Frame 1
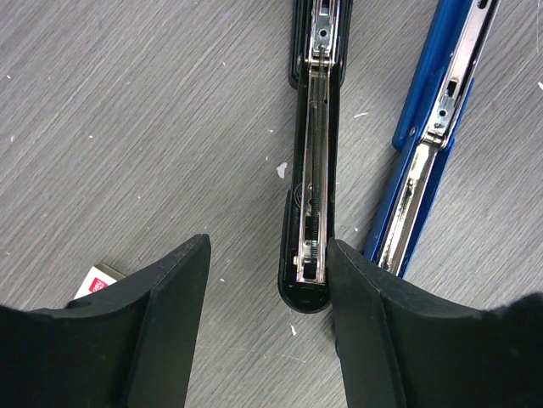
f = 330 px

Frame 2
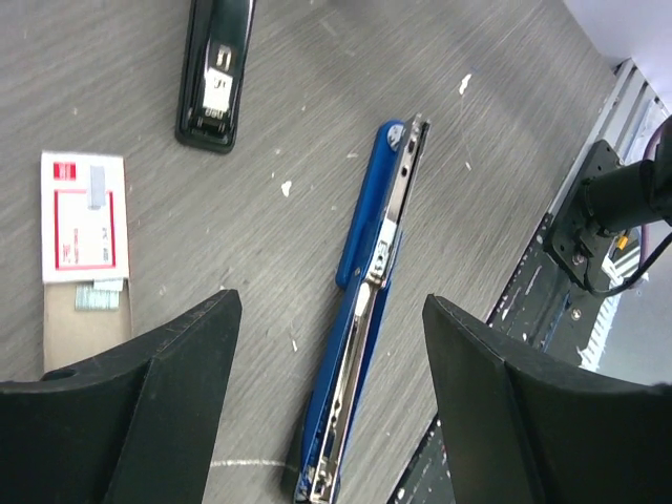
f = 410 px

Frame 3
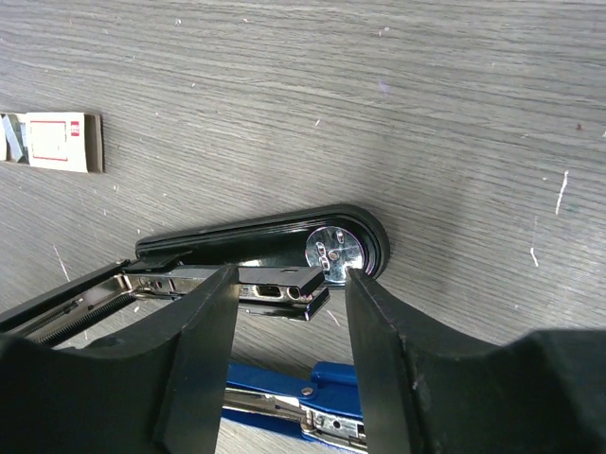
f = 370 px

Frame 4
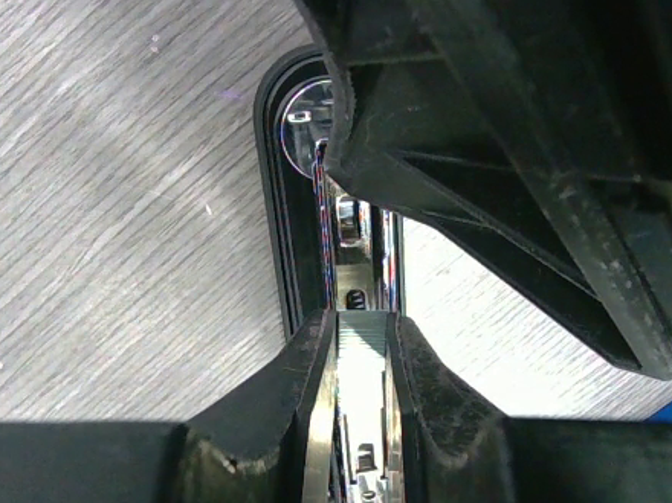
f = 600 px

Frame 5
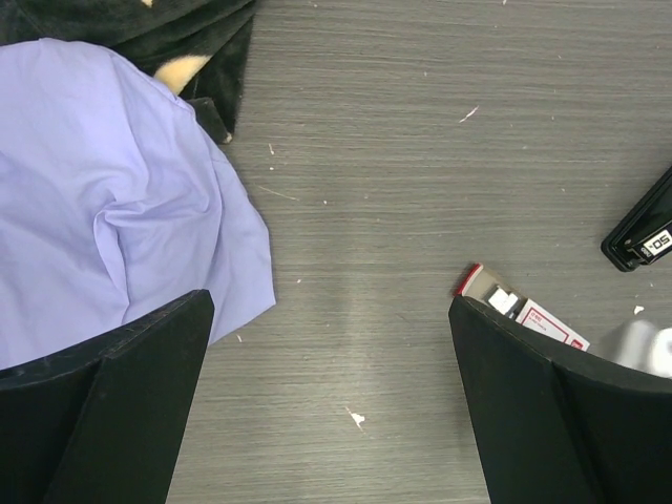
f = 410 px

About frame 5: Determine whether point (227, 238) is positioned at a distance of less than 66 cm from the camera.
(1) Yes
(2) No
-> (1) Yes
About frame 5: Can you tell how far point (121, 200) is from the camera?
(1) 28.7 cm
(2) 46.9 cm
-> (1) 28.7 cm
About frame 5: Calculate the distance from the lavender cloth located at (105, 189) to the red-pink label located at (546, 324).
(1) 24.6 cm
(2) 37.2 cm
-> (2) 37.2 cm
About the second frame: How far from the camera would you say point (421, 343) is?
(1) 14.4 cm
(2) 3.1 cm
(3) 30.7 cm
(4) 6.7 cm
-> (3) 30.7 cm
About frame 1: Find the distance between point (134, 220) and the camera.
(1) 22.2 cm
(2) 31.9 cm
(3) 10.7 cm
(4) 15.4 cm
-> (1) 22.2 cm
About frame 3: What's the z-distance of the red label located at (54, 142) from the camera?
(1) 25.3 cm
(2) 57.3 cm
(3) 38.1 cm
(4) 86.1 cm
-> (1) 25.3 cm
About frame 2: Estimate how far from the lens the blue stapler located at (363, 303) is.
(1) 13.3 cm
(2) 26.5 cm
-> (2) 26.5 cm
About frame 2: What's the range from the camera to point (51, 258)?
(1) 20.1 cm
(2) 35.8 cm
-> (1) 20.1 cm
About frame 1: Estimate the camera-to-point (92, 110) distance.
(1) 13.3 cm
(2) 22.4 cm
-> (2) 22.4 cm
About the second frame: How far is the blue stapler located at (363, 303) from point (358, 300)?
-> 0.4 cm
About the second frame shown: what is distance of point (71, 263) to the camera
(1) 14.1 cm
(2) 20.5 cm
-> (2) 20.5 cm
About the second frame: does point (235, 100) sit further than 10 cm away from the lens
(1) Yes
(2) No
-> (1) Yes
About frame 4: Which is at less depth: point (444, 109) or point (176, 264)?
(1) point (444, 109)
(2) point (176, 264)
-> (1) point (444, 109)
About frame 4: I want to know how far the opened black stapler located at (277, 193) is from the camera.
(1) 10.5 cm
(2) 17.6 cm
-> (2) 17.6 cm
